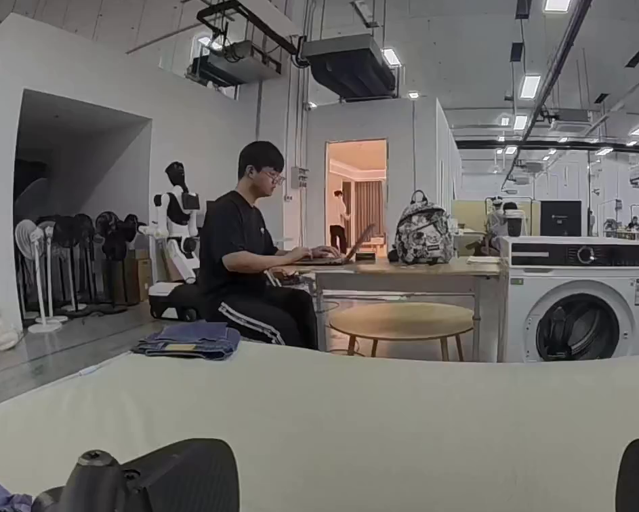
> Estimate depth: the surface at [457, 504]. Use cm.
40 cm
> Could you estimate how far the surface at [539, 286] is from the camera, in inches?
49 in
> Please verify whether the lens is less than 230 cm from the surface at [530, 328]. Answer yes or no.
Yes
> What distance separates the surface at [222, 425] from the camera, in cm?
64 cm
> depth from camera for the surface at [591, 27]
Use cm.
552 cm
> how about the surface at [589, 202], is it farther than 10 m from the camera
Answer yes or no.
No
